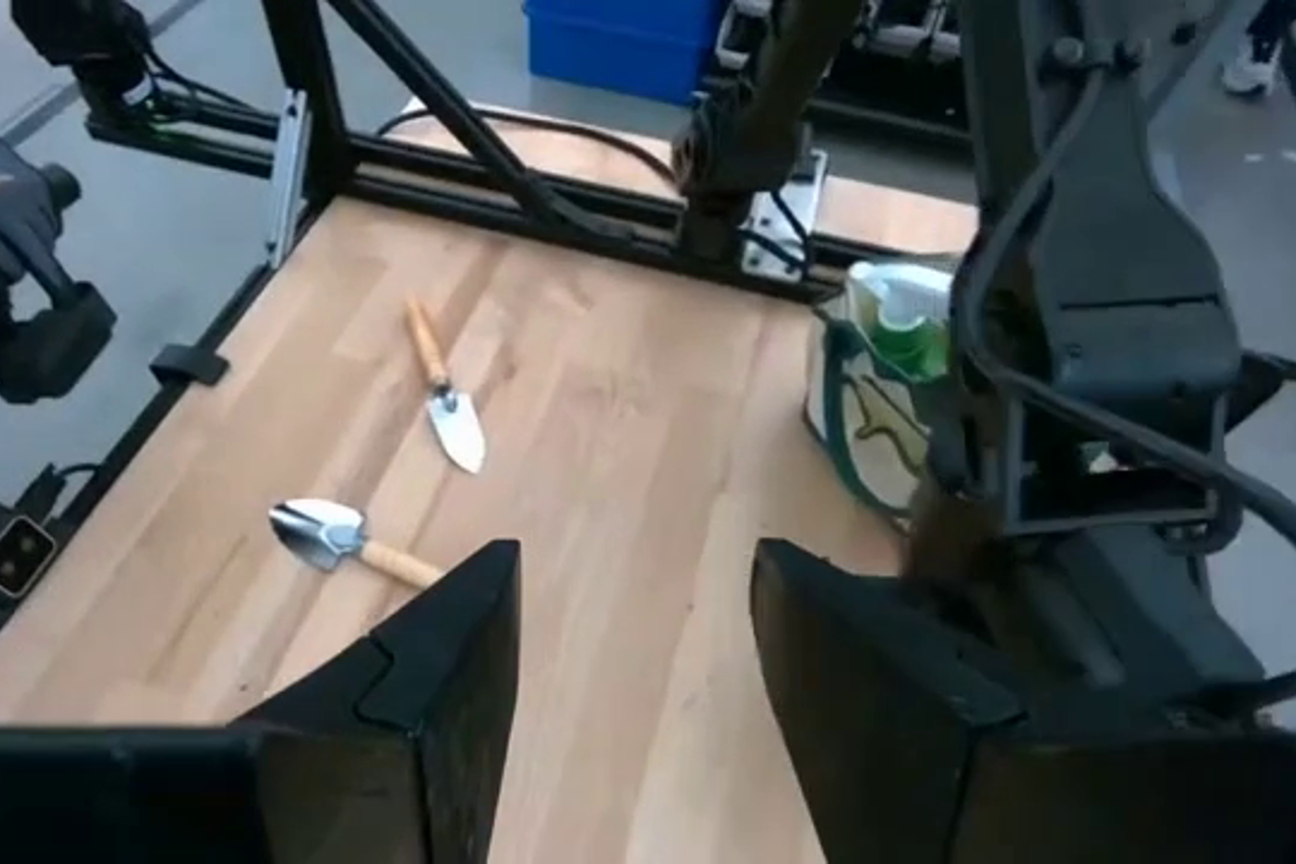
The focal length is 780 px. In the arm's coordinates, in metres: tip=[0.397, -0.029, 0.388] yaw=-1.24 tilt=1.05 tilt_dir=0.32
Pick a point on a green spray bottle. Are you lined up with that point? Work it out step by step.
Green spray bottle: pixel (894, 325)
Going straight down, the gripper lands: below the picture
Gap right in the picture ≈ 0.198 m
Gap up in the picture ≈ 0.301 m
Picture right, in the arm's axes = (cos(yaw), sin(yaw)) = (cos(-1.24), sin(-1.24)) = (0.325, -0.946)
Picture up, in the arm's axes = (-sin(yaw), cos(yaw)) = (0.946, 0.325)
Move = gap right × picture right + gap up × picture up = 0.198 × (0.325, -0.946) + 0.301 × (0.946, 0.325) = (0.349, -0.089) m
Target = tip + move = (0.397, -0.029) + (0.349, -0.089) = (0.746, -0.118) m
Distance to move = √(0.349² + (-0.089)²) = 0.360 m
Lined up (within 0.02 m)? 0.360 ≥ 0.02, so no
